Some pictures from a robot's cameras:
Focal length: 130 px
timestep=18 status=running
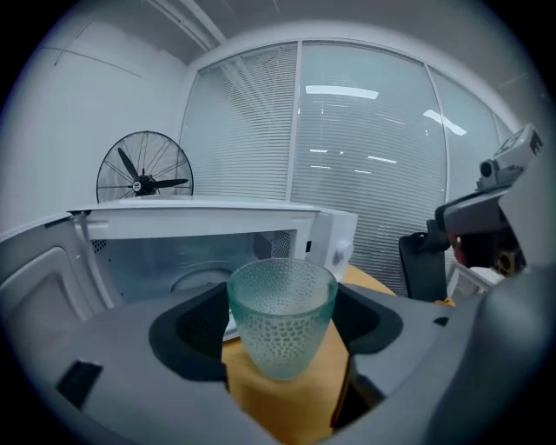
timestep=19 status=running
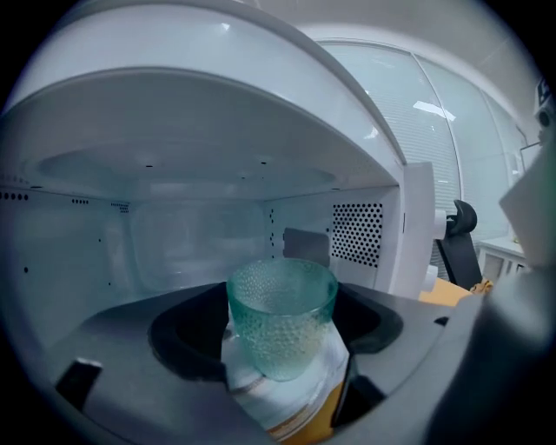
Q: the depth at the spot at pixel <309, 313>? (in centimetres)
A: Approximately 6.4 centimeters
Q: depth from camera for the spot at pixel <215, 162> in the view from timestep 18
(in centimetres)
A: Approximately 88.6 centimeters
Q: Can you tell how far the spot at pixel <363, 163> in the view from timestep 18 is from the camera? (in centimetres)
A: Approximately 64.5 centimeters
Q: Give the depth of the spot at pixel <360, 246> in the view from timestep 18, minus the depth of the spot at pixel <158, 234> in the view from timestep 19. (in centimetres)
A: 52.4 centimeters
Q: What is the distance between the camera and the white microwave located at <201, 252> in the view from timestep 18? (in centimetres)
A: Approximately 36.3 centimeters
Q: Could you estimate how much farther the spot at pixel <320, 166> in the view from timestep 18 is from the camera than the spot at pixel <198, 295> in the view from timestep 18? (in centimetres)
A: Approximately 63.6 centimeters
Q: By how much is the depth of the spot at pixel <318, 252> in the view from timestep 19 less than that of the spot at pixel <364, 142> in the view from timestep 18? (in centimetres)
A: 44.1 centimeters
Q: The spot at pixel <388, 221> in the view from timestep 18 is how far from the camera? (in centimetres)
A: Approximately 65.1 centimeters
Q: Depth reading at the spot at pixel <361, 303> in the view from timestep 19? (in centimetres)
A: Approximately 6.1 centimeters
